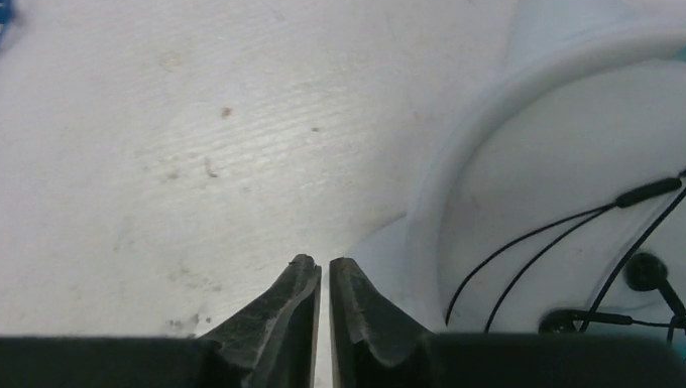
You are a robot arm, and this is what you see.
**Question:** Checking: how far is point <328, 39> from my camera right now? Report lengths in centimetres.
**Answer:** 19.7

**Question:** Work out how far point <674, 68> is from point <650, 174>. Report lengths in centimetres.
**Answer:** 4.5

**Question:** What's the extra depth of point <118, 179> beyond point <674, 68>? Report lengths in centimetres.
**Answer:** 3.0

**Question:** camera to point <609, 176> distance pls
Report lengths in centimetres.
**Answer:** 19.2

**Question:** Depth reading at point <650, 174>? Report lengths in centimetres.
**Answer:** 19.0

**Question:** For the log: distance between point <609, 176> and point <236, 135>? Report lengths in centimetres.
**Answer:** 16.8

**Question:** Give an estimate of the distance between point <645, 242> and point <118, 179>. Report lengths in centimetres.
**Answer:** 24.7

